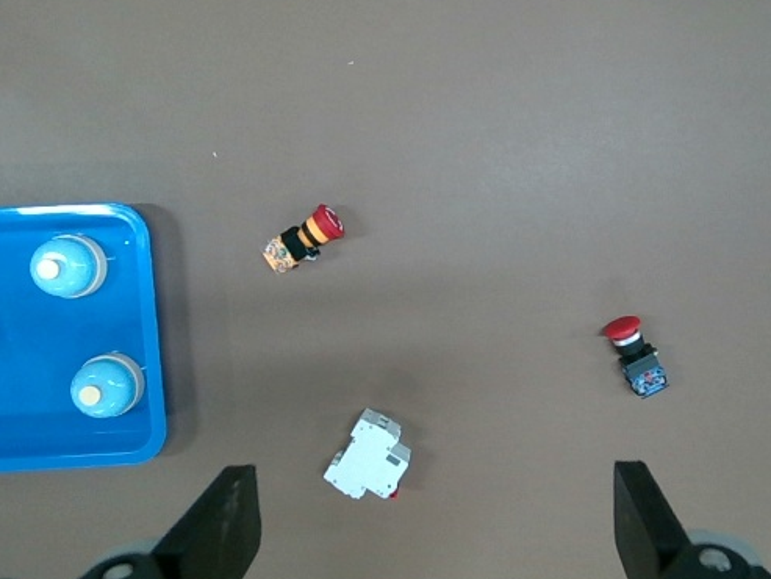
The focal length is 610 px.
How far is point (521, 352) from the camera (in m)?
0.634
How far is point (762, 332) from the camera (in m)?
0.635
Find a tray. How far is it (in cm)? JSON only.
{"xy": [36, 337], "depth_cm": 62.6}
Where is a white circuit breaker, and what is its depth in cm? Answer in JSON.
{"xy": [372, 463], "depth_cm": 60.5}
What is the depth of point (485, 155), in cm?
61.8
